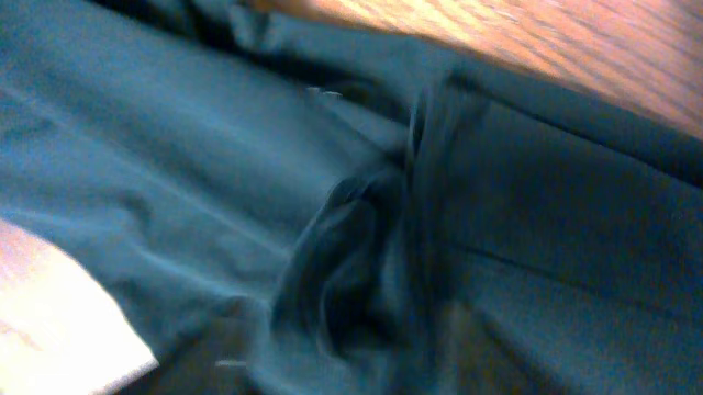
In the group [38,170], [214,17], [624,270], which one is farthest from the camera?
[38,170]

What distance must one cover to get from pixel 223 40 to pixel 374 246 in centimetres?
10.8

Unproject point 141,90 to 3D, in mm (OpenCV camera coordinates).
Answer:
(-86, -44, 147)

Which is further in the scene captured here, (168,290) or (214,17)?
(168,290)

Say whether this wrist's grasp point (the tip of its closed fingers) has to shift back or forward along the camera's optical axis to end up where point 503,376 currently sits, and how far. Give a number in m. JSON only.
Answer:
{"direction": "back", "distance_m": 0.032}

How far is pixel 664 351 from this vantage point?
0.127 m

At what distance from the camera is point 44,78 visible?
0.151 m

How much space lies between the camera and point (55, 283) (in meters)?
0.223

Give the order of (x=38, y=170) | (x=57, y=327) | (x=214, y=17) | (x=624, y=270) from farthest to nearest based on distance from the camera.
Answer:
(x=57, y=327)
(x=38, y=170)
(x=214, y=17)
(x=624, y=270)

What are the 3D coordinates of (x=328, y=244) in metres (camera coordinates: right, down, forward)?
(-0.007, 0.019, 0.139)

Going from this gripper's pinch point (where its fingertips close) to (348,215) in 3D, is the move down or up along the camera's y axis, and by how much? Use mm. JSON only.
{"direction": "up", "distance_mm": 27}

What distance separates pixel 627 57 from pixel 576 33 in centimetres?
2.0

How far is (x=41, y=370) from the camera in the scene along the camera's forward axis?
234 millimetres

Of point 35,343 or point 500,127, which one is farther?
point 35,343

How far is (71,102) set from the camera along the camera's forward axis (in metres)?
0.152

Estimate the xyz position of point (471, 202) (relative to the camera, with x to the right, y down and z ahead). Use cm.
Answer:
(4.8, 0.3, 13.9)

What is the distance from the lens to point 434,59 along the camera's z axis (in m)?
0.142

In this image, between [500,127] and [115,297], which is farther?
[115,297]

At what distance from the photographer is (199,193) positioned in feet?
0.520

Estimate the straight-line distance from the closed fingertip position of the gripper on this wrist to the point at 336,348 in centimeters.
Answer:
5.7

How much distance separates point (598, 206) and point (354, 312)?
100 mm

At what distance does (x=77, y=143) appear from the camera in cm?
16.6

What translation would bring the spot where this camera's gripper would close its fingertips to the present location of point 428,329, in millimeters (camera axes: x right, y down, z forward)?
(32, 18, 45)

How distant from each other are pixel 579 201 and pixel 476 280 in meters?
0.048

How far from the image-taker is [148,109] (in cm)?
15.0

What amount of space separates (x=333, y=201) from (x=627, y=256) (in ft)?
0.359

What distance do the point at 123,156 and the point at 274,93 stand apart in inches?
2.98
